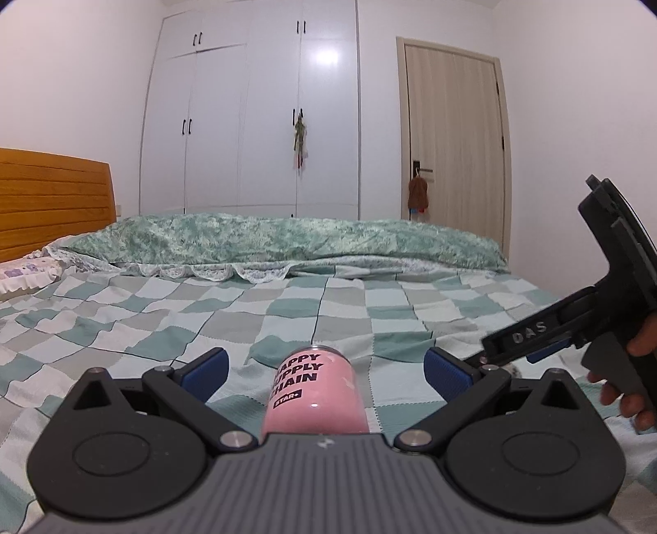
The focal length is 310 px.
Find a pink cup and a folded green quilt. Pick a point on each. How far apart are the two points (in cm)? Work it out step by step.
Pink cup: at (313, 395), depth ≈ 20.4 cm
Folded green quilt: at (287, 238), depth ≈ 99.2 cm
Offset across the image ≈ 23.7 cm
Depth offset = 99.2 - 20.4 = 78.8 cm
Distance = √(offset across the image² + depth offset²) = √(23.7² + 78.8²) = 82.3 cm
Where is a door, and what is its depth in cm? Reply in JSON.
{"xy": [455, 131], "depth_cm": 195.8}
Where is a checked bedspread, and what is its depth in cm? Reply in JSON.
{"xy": [287, 313], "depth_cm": 58.2}
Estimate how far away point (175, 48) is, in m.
1.798
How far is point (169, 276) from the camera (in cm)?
80.3
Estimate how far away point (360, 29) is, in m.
1.795
